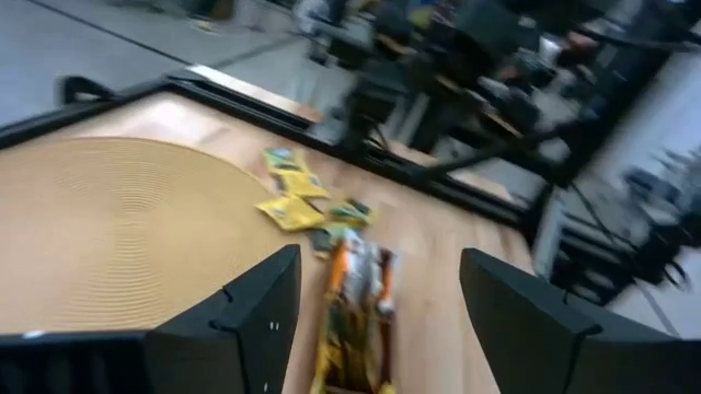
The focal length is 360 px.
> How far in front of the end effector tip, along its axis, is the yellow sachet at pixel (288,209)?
About 35.4 cm along the axis.
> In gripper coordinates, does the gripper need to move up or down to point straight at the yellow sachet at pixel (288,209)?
It's down in the gripper's frame.
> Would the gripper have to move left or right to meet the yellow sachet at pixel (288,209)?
Left, no doubt.
